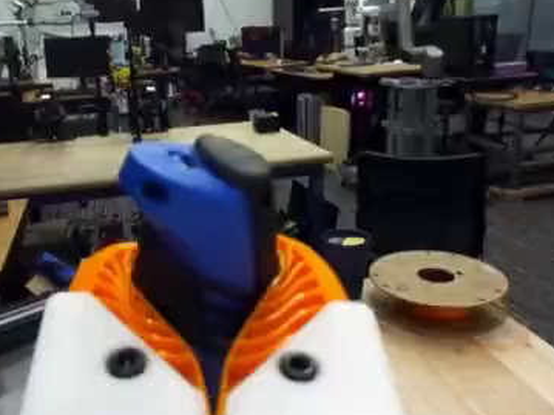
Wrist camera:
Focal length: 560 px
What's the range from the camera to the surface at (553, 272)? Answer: about 3.347 m
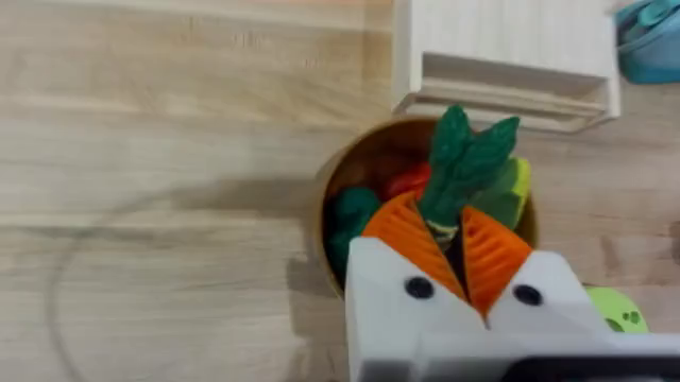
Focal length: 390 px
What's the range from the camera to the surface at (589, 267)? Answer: about 0.352 m
